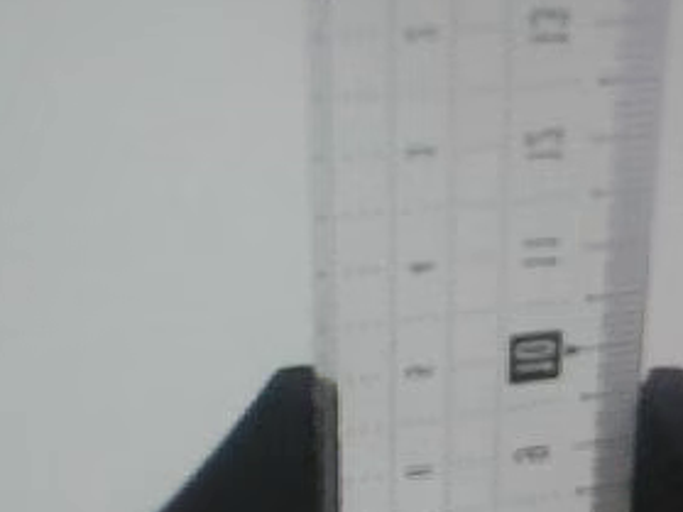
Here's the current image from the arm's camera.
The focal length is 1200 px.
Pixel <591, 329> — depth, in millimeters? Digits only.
117
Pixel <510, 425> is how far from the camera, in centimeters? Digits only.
12.0
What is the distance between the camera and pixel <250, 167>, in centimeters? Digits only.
52.8
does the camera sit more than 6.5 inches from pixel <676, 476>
No
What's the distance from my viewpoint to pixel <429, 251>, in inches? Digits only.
4.5
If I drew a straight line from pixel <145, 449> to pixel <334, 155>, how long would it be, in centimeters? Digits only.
28.0
